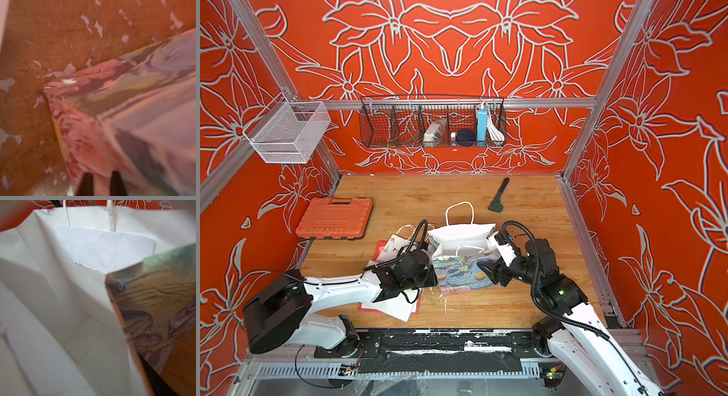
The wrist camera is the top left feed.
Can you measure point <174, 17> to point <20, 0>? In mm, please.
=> About 122 millimetres apart.
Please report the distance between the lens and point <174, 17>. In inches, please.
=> That's 6.7 inches.
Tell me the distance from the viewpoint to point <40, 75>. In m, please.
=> Point <40, 75> sits about 0.116 metres away.
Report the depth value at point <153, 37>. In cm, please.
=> 15.8 centimetres.
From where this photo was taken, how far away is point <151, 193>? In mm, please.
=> I'd estimate 75 millimetres.
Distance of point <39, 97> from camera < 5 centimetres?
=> No
